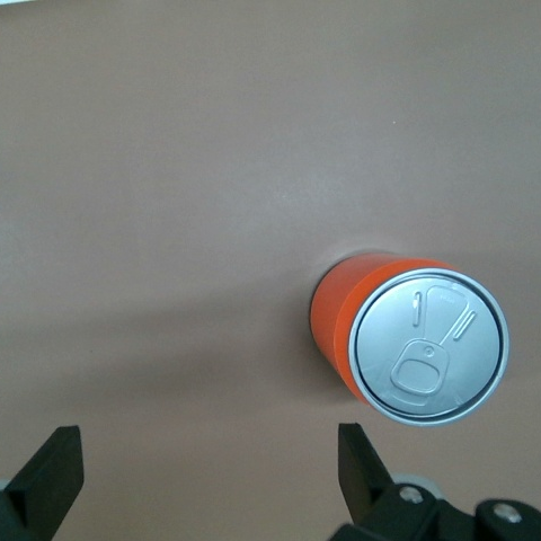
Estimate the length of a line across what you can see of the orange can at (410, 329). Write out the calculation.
Actual size ≈ 16.4 cm
Opposite edges: (367, 402), (449, 265)
Size in the image = √((449 − 367)² + (402 − 265)²) = 160 px
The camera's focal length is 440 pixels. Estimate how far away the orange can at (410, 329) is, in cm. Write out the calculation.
Distance = focal length × actual size ÷ size in the image = 440 × 16.4 ÷ 160 = 45.1 cm
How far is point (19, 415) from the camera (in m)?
0.673
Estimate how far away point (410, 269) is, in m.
0.444
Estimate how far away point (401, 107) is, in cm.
63.1
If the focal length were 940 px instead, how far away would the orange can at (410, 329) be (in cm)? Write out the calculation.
Distance = focal length × actual size ÷ size in the image = 940 × 16.4 ÷ 160 = 96.3 cm
